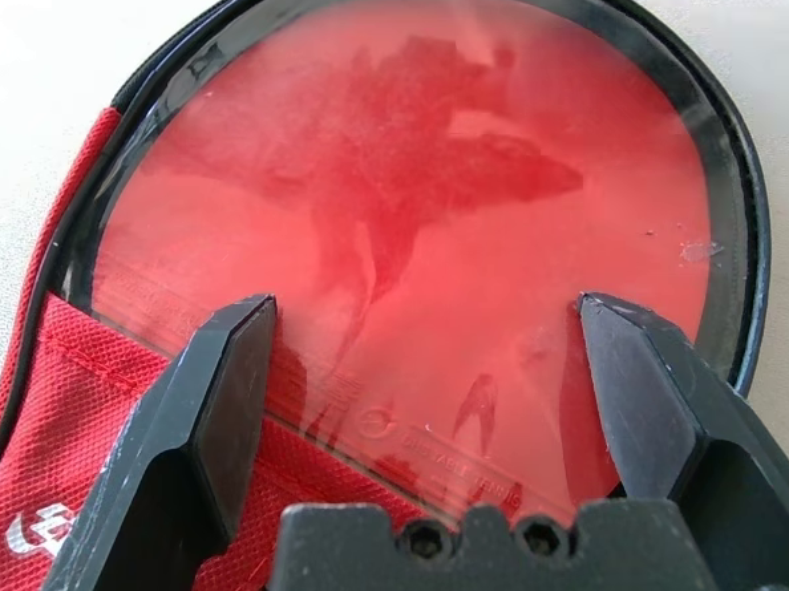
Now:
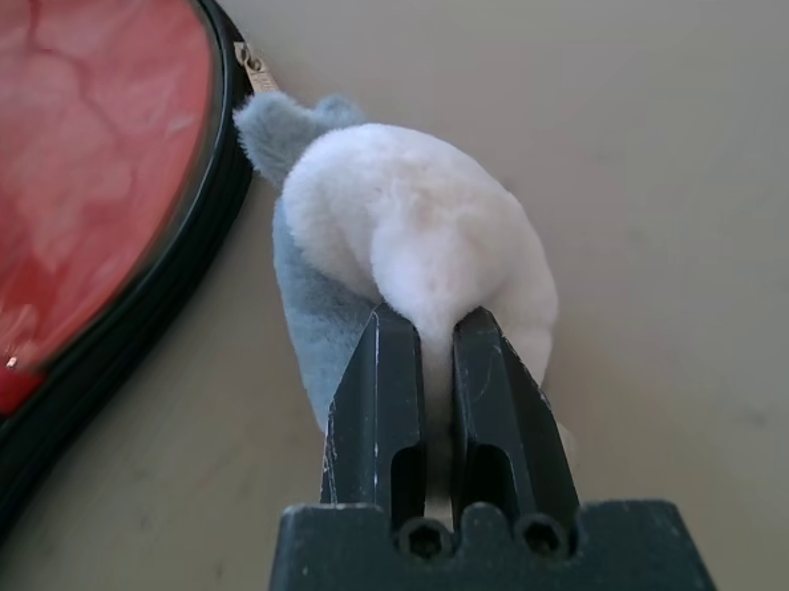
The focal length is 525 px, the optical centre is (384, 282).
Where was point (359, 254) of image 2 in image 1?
out of view
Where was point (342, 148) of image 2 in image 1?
out of view
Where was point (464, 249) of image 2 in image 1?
out of view
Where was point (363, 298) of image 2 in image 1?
out of view
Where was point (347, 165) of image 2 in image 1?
out of view
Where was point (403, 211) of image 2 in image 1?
out of view
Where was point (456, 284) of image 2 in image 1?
out of view
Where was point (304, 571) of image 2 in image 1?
on the gripper
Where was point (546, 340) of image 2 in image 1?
out of view
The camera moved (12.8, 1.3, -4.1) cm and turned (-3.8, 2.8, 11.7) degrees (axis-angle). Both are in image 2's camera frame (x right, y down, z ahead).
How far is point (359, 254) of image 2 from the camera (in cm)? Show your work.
Match in image 1: out of view, so can't triangulate
Depth ≈ 11.5 cm
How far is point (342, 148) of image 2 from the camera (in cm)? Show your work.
Match in image 1: out of view, so can't triangulate
Depth ≈ 11.6 cm
